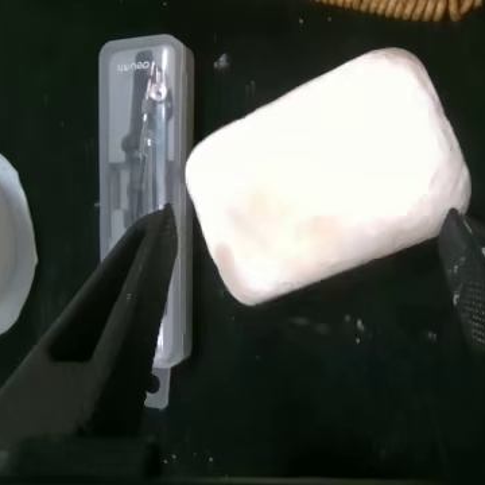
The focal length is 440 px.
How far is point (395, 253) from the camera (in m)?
0.148
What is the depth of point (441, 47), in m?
0.139
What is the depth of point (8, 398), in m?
0.069
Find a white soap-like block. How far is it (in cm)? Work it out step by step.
Position in the image: (329, 179)
Endpoints: (202, 227), (449, 125)
Span in pixels = √((449 − 202)² + (227 − 125)²) = 267 px
True span ≈ 8.1 cm
Distance from the camera = focal length × true span / span in pixels = 440 × 8.1 / 267 = 13.3 cm
